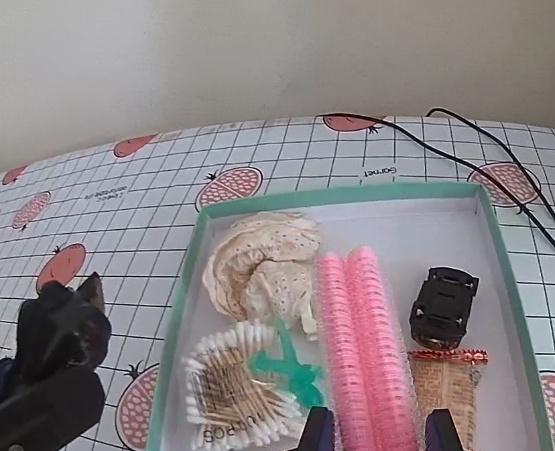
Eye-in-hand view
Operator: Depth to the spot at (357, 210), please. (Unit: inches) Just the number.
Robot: 13.0
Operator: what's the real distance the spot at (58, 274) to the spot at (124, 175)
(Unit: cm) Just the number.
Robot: 14.7
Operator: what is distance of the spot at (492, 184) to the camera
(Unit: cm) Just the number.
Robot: 33.2
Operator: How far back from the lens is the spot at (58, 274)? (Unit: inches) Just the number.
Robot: 15.6
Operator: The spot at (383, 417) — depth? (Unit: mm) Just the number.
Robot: 104
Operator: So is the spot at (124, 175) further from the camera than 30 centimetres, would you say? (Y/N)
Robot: Y
